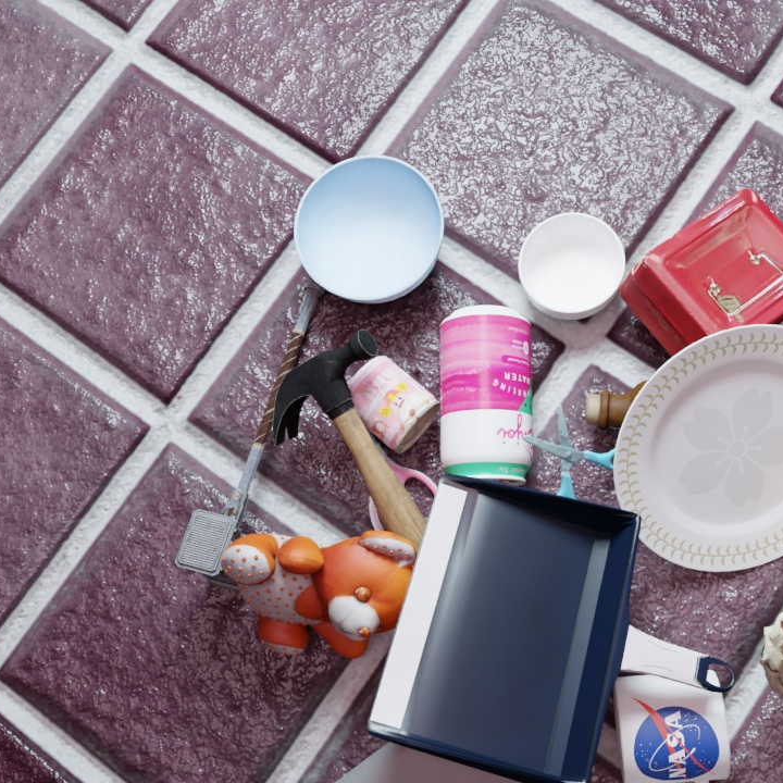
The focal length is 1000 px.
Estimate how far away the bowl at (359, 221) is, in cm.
100.9
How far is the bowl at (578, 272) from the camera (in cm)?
99.7
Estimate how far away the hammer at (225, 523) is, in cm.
98.3
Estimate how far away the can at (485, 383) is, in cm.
95.9
